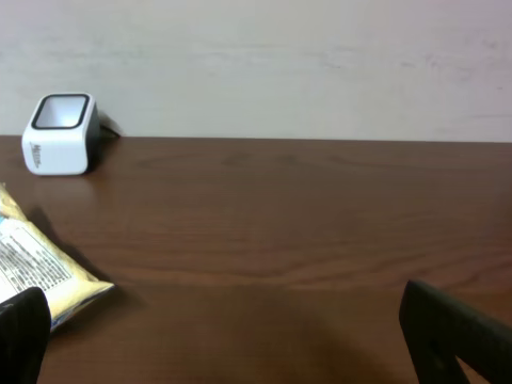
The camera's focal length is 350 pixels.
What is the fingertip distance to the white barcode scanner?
approximately 441 millimetres
